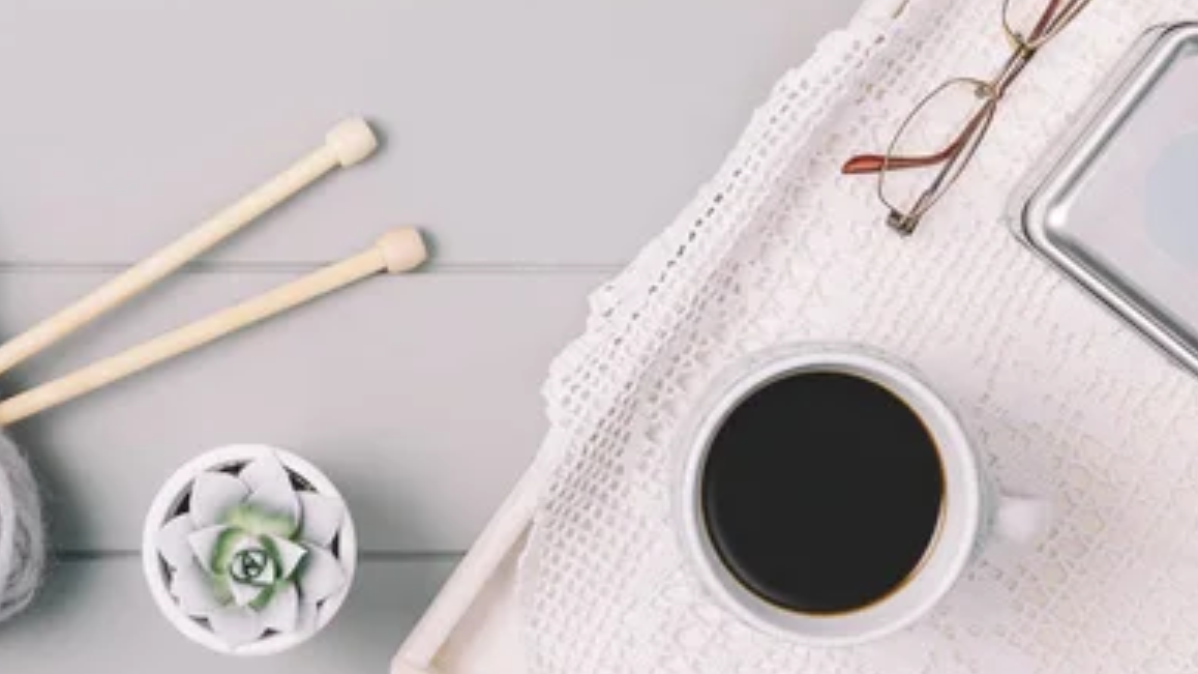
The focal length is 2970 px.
### To pick up the white ceramic planter, how wide is it across?
Options: 3.3 centimeters | 7.2 centimeters
7.2 centimeters

### Can I get the width of the white coffee cup?
Options: 9.0 centimeters | 5.9 centimeters | 3.9 centimeters | 13.7 centimeters
9.0 centimeters

